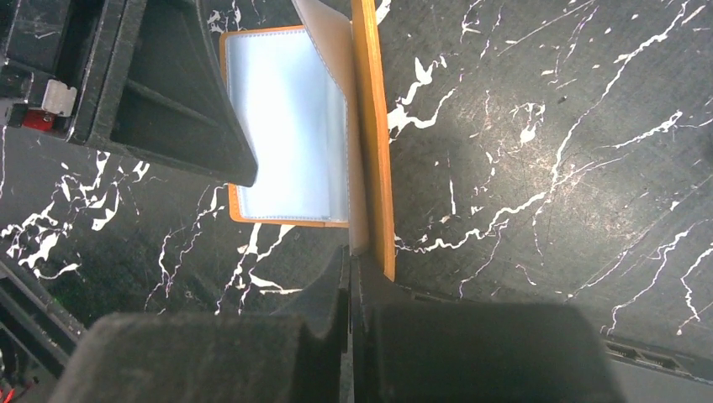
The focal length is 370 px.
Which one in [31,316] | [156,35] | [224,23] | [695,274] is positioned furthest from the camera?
[31,316]

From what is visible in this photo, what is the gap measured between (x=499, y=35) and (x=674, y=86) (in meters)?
0.075

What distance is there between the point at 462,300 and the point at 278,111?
13.5 centimetres

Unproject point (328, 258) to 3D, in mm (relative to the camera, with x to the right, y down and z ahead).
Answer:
(-16, 29, 202)

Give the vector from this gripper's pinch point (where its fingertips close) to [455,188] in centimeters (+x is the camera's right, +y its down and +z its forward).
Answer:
(5.0, -2.7, 3.1)

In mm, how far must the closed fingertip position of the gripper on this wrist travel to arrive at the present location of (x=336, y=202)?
47

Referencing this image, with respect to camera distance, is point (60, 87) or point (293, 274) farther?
point (293, 274)

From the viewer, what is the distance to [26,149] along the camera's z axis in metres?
0.246

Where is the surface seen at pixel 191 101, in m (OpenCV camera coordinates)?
(-0.070, -0.044, 0.154)

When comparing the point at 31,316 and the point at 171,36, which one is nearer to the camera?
the point at 171,36

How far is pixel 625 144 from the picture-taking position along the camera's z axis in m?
0.159

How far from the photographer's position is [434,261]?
7.40 inches

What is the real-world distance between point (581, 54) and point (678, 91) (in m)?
0.042

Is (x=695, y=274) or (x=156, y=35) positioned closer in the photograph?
(x=156, y=35)

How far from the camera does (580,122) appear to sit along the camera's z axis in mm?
162

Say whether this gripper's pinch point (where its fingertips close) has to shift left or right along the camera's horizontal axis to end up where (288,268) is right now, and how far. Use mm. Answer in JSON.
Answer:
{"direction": "left", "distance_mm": 37}

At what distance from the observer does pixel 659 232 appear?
6.33 inches

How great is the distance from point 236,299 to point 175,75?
133 mm

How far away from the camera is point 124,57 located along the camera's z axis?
117 millimetres

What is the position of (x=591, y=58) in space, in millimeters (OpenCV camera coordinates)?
(102, -64, 157)

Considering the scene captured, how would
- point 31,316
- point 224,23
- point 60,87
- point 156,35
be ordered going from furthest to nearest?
point 31,316 > point 224,23 > point 156,35 > point 60,87

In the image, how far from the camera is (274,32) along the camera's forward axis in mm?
181

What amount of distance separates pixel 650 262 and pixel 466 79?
0.388 feet

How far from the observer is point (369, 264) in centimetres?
11.6

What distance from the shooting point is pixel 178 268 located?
229mm

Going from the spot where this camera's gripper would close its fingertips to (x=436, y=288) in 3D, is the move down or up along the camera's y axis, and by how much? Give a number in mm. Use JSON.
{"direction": "down", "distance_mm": 24}

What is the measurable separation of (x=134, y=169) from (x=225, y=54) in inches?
3.76
